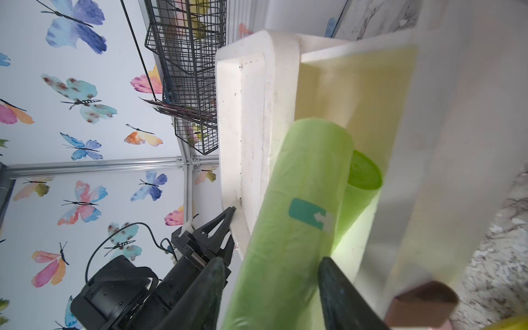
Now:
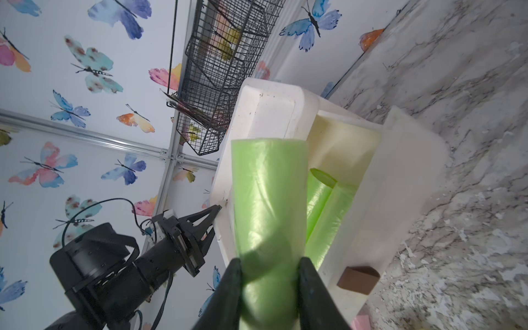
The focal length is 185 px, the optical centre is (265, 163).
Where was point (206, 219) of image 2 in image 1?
[221, 226]
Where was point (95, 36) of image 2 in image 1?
[66, 64]
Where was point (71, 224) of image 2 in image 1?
[117, 249]
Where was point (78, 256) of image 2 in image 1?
[95, 299]
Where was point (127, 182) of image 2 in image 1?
[154, 198]
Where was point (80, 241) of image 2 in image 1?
[93, 283]
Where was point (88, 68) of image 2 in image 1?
[77, 101]
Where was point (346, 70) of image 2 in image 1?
out of view
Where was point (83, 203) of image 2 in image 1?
[122, 227]
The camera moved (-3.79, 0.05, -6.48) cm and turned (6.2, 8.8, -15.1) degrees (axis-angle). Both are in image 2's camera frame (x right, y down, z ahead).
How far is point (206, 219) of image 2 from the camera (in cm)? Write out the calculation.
In image 1: (221, 226)
Lens distortion: small
Corrected for the turn = (221, 226) rotated by (-6.2, -8.8, 15.1) degrees = (168, 234)
Parallax in x = 168 − 206 = -38 px
Pixels from centre = 168 − 265 = -97 px
Depth = (focal length × move right − pixels from centre × move ahead) ÷ parallax = (185 × (-3.79) − (-97) × (-6.48)) ÷ (-38) = (-701.15 − 628.56) ÷ (-38) = -1329.71 ÷ (-38) = 35.0 cm
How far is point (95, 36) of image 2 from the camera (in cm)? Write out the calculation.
In image 1: (66, 64)
Lens distortion: small, but non-square pixels can throw off triangulation
Depth ≈ 43.3 cm
